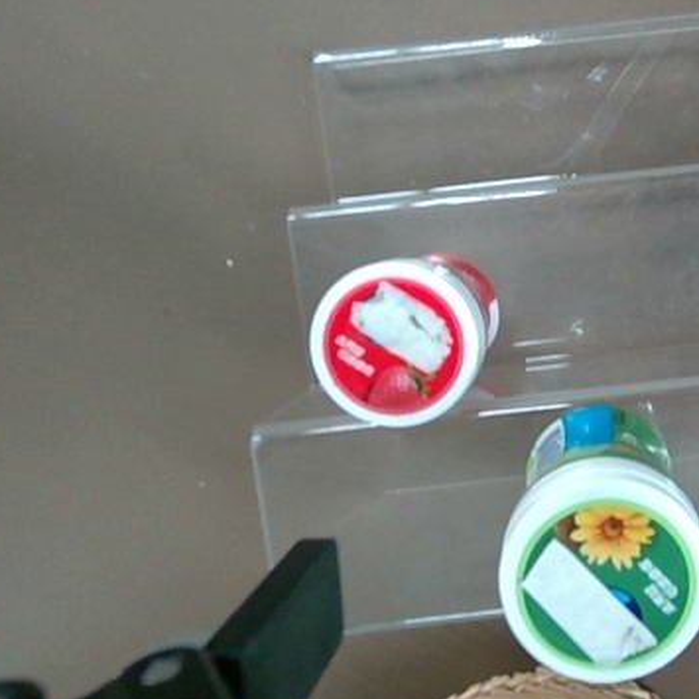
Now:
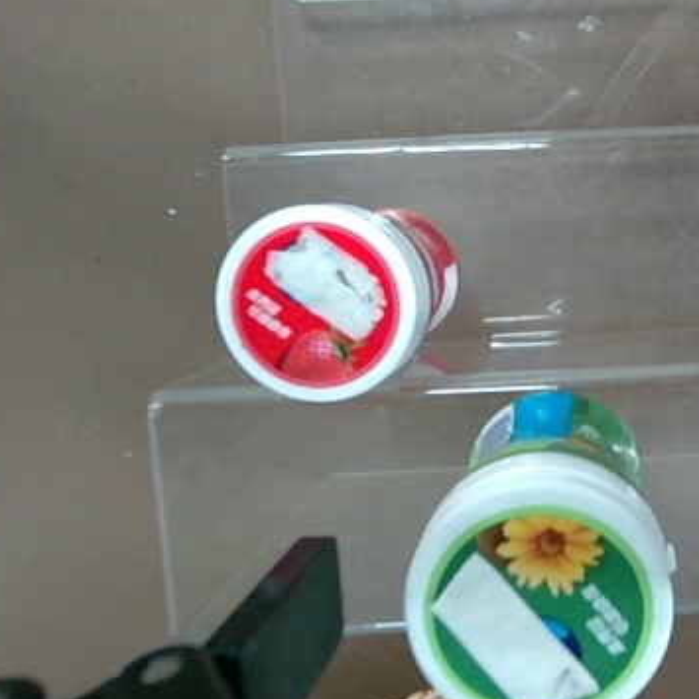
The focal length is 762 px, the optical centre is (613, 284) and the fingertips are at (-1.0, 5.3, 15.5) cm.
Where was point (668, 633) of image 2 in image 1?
out of view
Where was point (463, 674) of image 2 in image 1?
[549, 636]
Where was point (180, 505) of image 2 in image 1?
[280, 522]
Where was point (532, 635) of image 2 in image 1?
[602, 601]
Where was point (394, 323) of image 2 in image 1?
[460, 357]
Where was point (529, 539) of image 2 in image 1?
[595, 526]
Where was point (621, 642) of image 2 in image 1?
[672, 604]
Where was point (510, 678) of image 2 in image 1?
[587, 637]
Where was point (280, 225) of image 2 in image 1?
[361, 281]
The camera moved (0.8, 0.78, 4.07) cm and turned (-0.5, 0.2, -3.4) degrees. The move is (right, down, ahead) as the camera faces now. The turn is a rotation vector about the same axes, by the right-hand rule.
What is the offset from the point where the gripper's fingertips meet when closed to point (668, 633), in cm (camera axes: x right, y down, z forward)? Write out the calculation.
In image 1: out of view, so can't triangulate
Depth ~ 15.2 cm
Right of the camera = (x - centre x) * depth / focal length = (668 - 613) * 15.2 / 762 = 1.1 cm
Down from the camera = (y - centre y) * depth / focal length = (633 - 284) * 15.2 / 762 = 7.0 cm
Offset = (right, down, depth) - fingertips = (1.1, 7.0, 15.2) - (-1.0, 5.3, 15.5) = (2.1, 1.7, -0.3) cm
Is that point where the fingertips would close? maybe
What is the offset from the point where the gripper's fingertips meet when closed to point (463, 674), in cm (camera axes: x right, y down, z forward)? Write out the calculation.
In image 1: (549, 636)
Lens distortion: small
Without the rotation = (549, 636) rotated by (0.5, -0.2, 3.4) degrees = (526, 624)
Shift in x = 526 - 463 = 63 px
Pixels from centre = 526 - 613 = -87 px
Depth = (focal length * move right - pixels from centre * move ahead) / shift = (762 * 0.8 - (-87) * 4.07) / 63 = (609.6 - (-354.09)) / 63 = 963.69 / 63 = 15.3 cm
Right of the camera = (x - centre x) * depth / focal length = (463 - 613) * 15.3 / 762 = -3.0 cm
Down from the camera = (y - centre y) * depth / focal length = (674 - 284) * 15.3 / 762 = 7.8 cm
Offset = (right, down, depth) - fingertips = (-3.0, 7.8, 15.3) - (-1.0, 5.3, 15.5) = (-2.0, 2.5, -0.2) cm
Is that point where the fingertips would close? no
